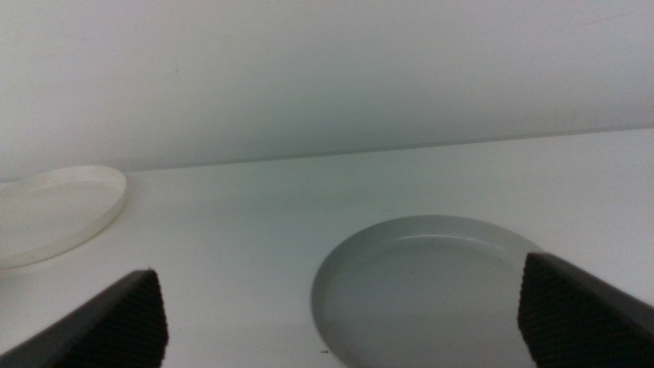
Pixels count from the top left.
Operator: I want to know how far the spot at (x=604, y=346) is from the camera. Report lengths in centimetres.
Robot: 9 centimetres
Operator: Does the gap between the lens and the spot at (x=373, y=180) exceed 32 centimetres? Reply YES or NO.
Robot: YES
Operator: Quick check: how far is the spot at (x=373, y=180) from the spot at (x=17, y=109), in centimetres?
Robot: 49 centimetres
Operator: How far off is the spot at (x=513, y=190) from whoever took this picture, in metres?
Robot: 0.48 metres
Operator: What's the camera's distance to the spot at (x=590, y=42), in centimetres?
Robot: 57 centimetres
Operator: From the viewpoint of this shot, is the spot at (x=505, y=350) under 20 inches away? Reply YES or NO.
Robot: YES
